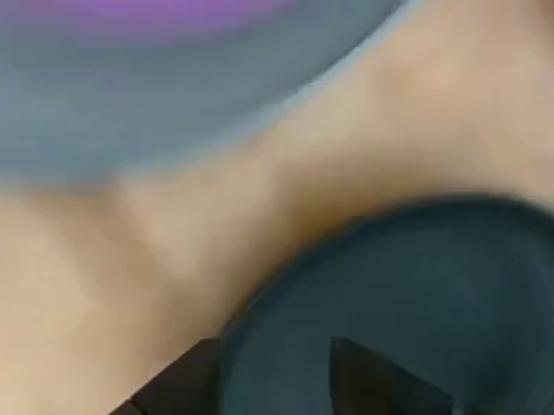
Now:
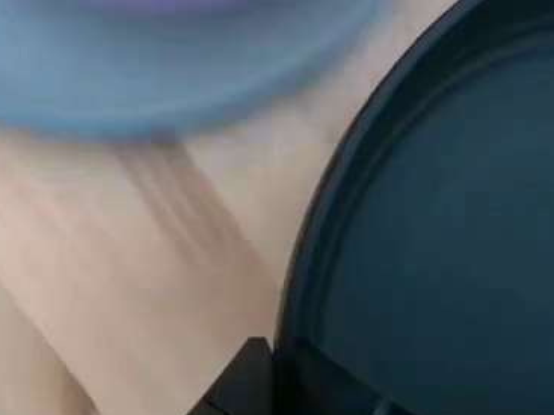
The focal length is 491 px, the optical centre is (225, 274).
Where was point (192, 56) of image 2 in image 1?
[126, 22]
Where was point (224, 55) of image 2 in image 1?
[168, 26]
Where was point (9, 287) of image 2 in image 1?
out of view
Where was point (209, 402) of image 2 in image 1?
on the gripper
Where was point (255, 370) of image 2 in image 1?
on the gripper
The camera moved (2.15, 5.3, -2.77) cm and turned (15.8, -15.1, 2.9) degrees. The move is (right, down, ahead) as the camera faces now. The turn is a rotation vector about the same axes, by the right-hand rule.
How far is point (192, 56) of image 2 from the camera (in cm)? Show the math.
In image 1: (126, 22)
Lens distortion: small
With the camera's turn undone = (126, 22) rotated by (-15.8, 15.1, -2.9) degrees = (252, 180)
Parallax in y = 180 − 56 = 124 px
Pixels from centre = 180 − 274 = -94 px
Depth = (focal length × move down − pixels from centre × move ahead) / parallax = (491 × 5.3 − (-94) × (-2.77)) / 124 = (2602.3 − 260.38) / 124 = 2341.92 / 124 = 18.9 cm
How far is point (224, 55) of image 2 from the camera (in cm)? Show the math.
In image 1: (168, 26)
Lens distortion: small
With the camera's turn undone = (168, 26) rotated by (-15.8, 15.1, -2.9) degrees = (290, 179)
Parallax in y = 179 − 55 = 124 px
Pixels from centre = 179 − 274 = -95 px
Depth = (focal length × move down − pixels from centre × move ahead) / parallax = (491 × 5.3 − (-95) × (-2.77)) / 124 = (2602.3 − 263.15) / 124 = 2339.15 / 124 = 18.9 cm
